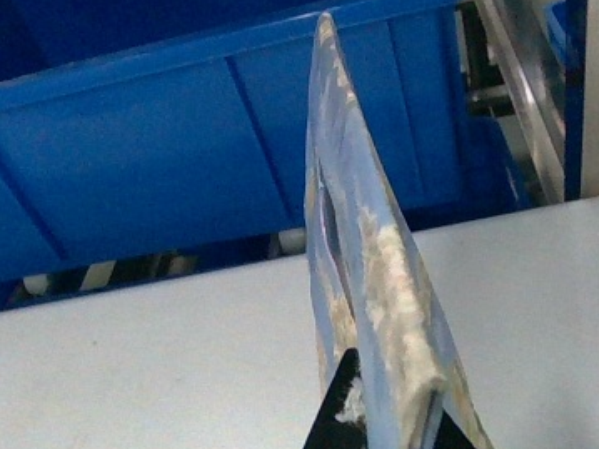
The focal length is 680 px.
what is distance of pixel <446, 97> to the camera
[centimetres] 41.5
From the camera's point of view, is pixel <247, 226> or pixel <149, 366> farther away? pixel <247, 226>
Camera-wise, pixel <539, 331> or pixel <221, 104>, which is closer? pixel <539, 331>
